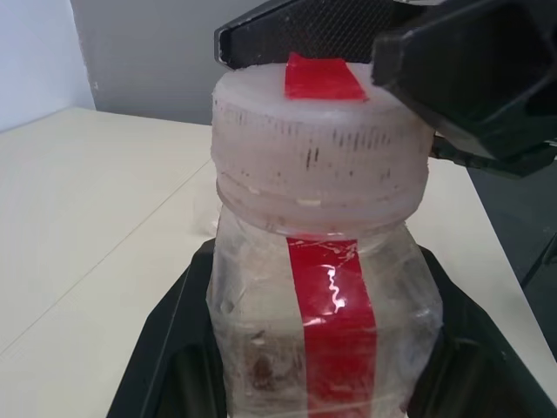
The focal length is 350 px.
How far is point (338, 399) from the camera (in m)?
0.061
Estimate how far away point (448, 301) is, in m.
0.064
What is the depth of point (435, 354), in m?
0.061
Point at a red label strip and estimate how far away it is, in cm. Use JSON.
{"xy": [331, 322], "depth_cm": 5.5}
